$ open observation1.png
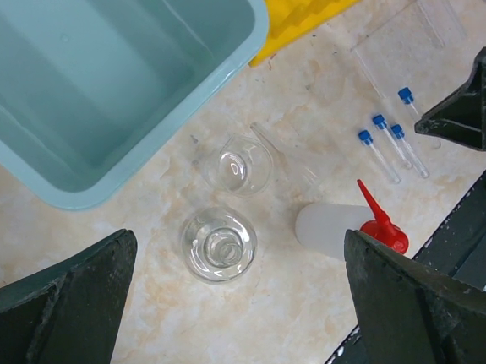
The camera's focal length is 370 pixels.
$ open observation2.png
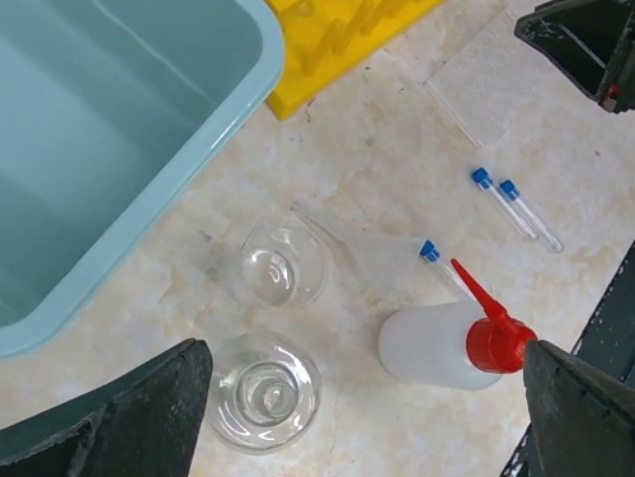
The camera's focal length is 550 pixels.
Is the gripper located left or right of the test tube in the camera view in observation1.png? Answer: left
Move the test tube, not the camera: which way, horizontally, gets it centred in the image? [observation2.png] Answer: left
